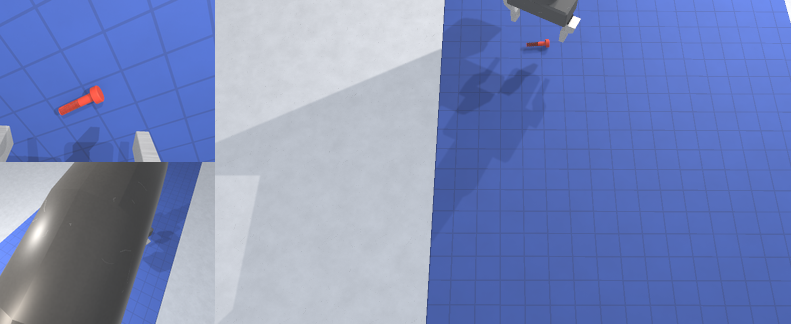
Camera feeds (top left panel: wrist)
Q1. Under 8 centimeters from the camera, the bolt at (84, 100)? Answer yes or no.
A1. No

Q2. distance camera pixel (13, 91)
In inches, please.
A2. About 7.0 inches.

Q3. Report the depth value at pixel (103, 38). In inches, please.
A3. Somewhere near 6.1 inches.

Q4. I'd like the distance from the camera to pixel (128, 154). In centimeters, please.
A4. Approximately 22.9 centimeters.

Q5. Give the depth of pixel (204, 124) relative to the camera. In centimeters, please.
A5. Looks like 20.8 centimeters.

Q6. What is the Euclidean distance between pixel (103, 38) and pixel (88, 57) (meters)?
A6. approx 0.020 meters

